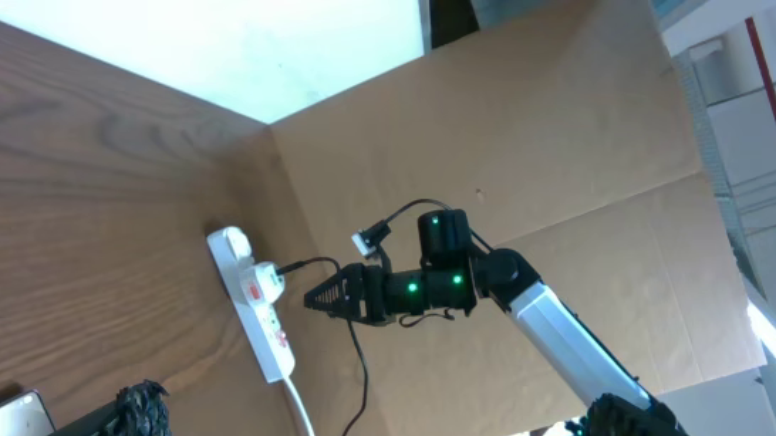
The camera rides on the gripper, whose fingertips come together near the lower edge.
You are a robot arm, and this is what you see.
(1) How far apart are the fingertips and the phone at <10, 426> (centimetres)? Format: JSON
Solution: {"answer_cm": 28.2}
